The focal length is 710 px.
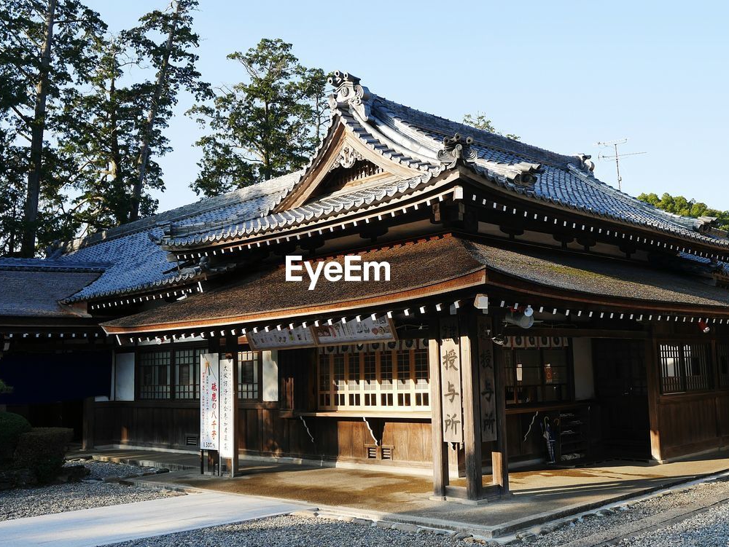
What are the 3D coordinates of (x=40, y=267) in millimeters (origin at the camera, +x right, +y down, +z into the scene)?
(-8903, -164, 20084)

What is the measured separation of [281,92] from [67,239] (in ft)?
52.5

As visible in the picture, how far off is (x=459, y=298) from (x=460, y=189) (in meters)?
1.88

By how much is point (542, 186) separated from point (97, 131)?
27.0 metres

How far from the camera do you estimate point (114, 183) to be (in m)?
34.0

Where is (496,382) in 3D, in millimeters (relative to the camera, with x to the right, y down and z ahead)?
(1806, 1480, 9643)

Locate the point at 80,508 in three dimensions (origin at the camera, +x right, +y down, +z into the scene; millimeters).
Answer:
(-4183, 3464, 10766)

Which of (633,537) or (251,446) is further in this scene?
(251,446)

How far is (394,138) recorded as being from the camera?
1331cm

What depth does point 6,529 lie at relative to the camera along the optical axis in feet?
30.8

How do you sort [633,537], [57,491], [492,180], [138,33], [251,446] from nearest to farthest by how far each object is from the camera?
1. [633,537]
2. [492,180]
3. [57,491]
4. [251,446]
5. [138,33]

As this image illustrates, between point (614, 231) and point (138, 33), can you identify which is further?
point (138, 33)

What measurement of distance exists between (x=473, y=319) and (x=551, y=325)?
11.4 feet

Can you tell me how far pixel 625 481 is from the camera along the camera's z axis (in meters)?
10.7

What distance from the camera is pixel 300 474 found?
498 inches

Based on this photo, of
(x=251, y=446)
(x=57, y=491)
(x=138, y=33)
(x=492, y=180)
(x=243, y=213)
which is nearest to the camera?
(x=492, y=180)

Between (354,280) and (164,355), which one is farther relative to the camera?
(164,355)

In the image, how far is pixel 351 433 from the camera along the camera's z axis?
13121 millimetres

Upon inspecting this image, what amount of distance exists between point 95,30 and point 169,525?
102ft

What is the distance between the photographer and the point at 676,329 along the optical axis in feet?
44.0

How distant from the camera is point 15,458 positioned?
13.1 m

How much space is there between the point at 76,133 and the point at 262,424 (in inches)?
955

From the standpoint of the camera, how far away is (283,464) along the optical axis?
46.2 ft
